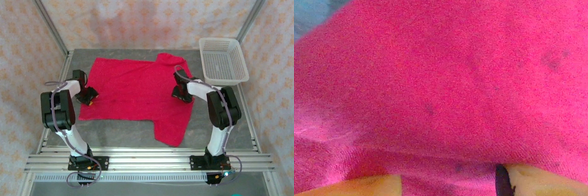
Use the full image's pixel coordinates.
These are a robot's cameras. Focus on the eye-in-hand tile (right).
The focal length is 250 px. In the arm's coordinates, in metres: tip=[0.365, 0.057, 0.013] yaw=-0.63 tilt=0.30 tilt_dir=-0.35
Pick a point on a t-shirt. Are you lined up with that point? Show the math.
T-shirt: pixel (483, 54)
Going straight down, the gripper lands at: (444, 172)
Error right in the image ≈ 0.013 m
Error up in the image ≈ 0.044 m
Image right, in the arm's axes = (cos(yaw), sin(yaw)) = (cos(-0.63), sin(-0.63)) = (0.808, -0.589)
Image up, in the arm's axes = (-sin(yaw), cos(yaw)) = (0.589, 0.808)
Move = error right × image right + error up × image up = 0.013 × (0.808, -0.589) + 0.044 × (0.589, 0.808) = (0.036, 0.028) m
Target = tip + move = (0.365, 0.057) + (0.036, 0.028) = (0.401, 0.085) m
Length of the move = √(0.036² + 0.028²) = 0.046 m
Lined up (within 0.02 m)? 0.046 ≥ 0.02, so no
